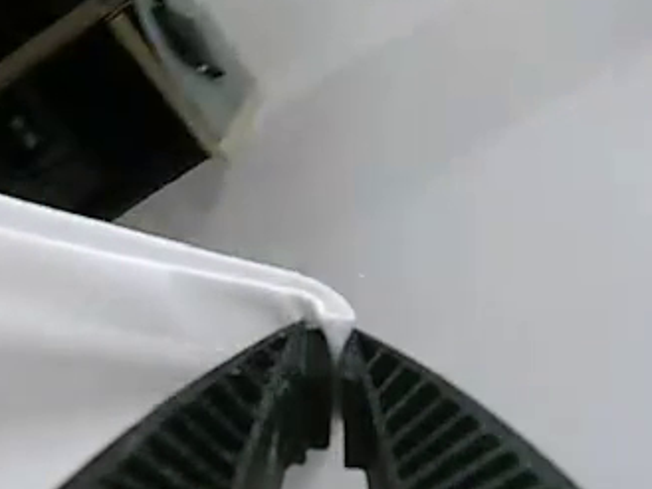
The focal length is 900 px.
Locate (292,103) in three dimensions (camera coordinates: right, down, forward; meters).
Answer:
(-0.057, -0.239, 1.520)

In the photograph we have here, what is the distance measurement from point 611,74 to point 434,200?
0.264 meters

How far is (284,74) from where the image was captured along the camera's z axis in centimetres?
153.2

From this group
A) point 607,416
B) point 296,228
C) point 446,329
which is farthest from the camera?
point 296,228

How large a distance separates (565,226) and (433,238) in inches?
7.32

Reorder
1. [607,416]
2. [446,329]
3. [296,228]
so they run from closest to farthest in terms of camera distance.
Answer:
[607,416]
[446,329]
[296,228]

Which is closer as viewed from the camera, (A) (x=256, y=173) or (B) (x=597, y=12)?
(B) (x=597, y=12)

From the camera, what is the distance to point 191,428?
0.109m

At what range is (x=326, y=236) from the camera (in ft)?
4.030

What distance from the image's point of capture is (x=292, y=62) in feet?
4.998

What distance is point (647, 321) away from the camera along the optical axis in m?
0.797

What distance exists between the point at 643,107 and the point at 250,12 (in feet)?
2.573

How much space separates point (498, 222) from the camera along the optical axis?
40.27 inches

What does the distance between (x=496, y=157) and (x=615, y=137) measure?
0.161 m

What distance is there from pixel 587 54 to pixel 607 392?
1.679ft

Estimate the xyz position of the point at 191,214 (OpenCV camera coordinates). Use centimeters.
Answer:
(-22.4, -5.0, 151.6)

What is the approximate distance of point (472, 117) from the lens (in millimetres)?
1187

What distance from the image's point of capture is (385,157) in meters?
1.259

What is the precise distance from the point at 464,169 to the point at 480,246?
0.487 ft

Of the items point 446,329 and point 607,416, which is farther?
point 446,329

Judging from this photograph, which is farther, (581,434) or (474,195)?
(474,195)

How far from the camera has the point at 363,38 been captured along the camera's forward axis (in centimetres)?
147.4

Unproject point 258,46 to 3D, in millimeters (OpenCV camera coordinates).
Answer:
(-117, -343, 1550)
